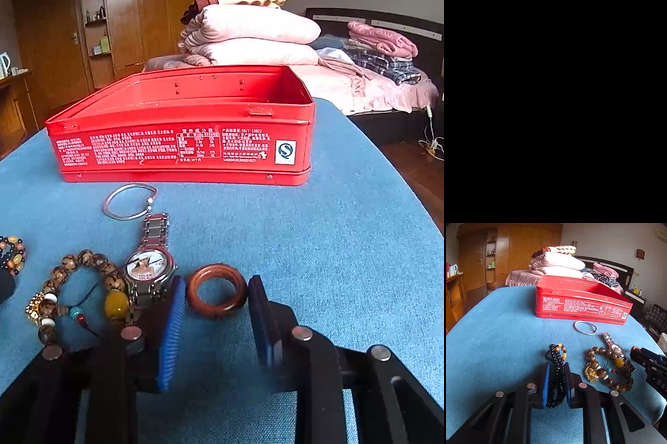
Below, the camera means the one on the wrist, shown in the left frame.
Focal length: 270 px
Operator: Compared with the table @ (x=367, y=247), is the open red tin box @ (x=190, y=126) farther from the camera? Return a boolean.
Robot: true
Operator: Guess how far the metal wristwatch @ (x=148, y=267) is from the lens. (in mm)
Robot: roughly 145 millimetres
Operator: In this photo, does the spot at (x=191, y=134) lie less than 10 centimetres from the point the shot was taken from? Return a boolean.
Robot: false
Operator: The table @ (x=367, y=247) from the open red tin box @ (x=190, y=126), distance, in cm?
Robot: roughly 15.4 centimetres
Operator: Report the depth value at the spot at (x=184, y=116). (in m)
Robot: roughly 0.187 metres
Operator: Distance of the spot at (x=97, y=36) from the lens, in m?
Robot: roughly 2.561 metres
